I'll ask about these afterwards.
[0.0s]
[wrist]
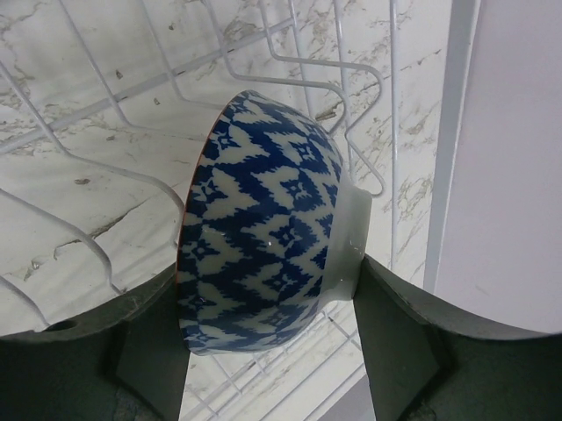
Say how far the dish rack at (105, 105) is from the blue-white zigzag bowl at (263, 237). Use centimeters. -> 12.6
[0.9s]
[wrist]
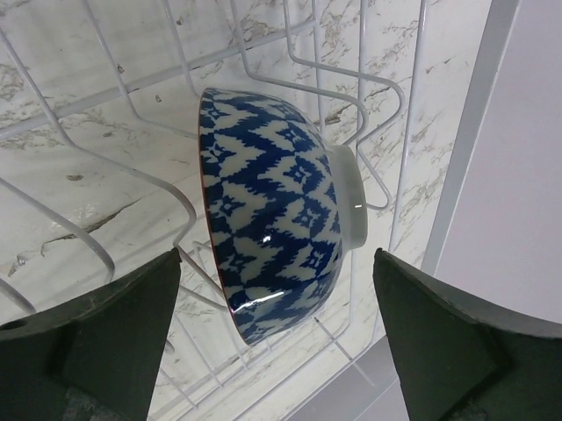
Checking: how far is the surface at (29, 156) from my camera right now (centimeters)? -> 15.8
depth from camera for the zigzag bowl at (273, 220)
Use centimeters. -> 11.0
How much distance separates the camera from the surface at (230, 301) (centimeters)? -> 11.3
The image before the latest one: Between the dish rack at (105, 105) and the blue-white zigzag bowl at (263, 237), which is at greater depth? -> dish rack
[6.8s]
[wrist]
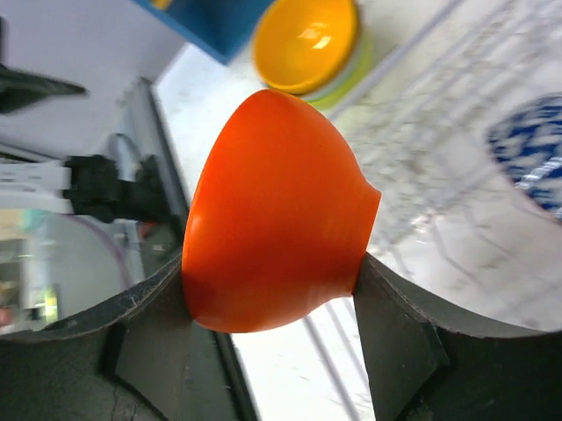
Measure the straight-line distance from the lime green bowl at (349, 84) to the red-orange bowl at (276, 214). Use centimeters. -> 27.7
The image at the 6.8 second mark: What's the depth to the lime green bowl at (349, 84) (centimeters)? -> 34.7
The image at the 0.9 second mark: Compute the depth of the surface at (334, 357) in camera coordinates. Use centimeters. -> 55.5
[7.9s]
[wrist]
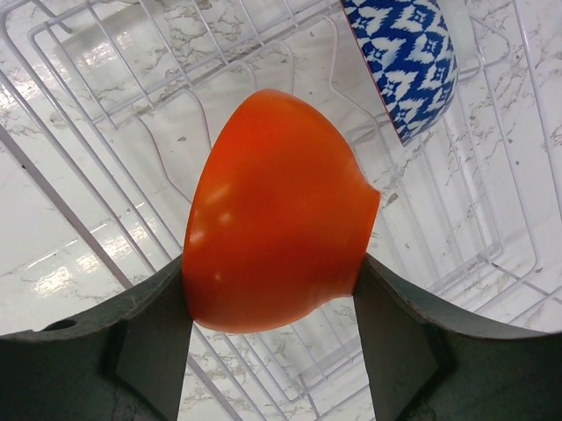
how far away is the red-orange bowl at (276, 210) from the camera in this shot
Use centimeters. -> 11.5
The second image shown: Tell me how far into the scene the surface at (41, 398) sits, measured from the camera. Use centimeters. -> 6.4
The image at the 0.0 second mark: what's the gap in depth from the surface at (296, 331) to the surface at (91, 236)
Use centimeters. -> 7.1
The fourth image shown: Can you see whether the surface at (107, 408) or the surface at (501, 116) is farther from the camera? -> surface at (501, 116)
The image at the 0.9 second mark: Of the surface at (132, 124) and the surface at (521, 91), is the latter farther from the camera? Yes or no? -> yes
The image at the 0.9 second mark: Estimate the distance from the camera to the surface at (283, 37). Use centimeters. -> 20.4
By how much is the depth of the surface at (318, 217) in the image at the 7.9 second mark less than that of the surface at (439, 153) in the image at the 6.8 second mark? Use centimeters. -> 21.1
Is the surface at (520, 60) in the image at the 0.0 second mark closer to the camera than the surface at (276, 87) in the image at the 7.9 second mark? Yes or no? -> no
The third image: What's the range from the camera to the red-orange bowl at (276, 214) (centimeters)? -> 11.4
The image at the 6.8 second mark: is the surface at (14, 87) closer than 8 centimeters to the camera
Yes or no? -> no
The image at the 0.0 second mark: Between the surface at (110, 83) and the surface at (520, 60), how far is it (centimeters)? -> 36.8
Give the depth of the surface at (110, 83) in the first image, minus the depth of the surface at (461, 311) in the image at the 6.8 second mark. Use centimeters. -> 8.7
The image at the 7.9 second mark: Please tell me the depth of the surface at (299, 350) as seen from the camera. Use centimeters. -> 34.6
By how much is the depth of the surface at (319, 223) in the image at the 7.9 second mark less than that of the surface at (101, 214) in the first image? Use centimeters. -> 7.6
